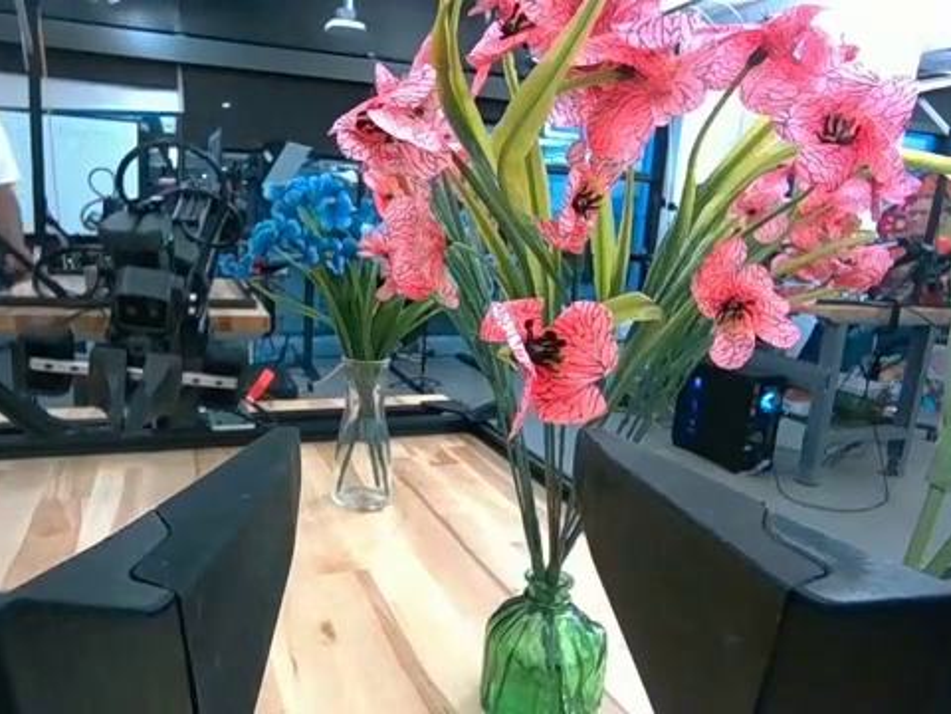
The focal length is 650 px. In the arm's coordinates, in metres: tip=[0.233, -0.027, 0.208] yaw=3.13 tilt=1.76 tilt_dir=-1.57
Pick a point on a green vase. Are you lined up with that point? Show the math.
Green vase: at (541, 645)
Spot straight below the gripper: below the picture
Offset right in the picture ~ 0.080 m
Offset up in the picture ~ 0.208 m
Picture right, in the arm's axes = (cos(yaw), sin(yaw)) = (cos(3.13), sin(3.13)) = (-1.000, 0.012)
Picture up, in the arm's axes = (-sin(yaw), cos(yaw)) = (-0.012, -1.000)
Move = offset right * picture right + offset up * picture up = 0.080 * (-1.000, 0.012) + 0.208 * (-0.012, -1.000) = (-0.082, -0.207) m
Target = tip + move = (0.233, -0.027) + (-0.082, -0.207) = (0.151, -0.234) m
Distance to move = sqrt((-0.082)**2 + (-0.207)**2) = 0.223 m
Lined up (within 0.02 m)? 0.223 >= 0.02, so no
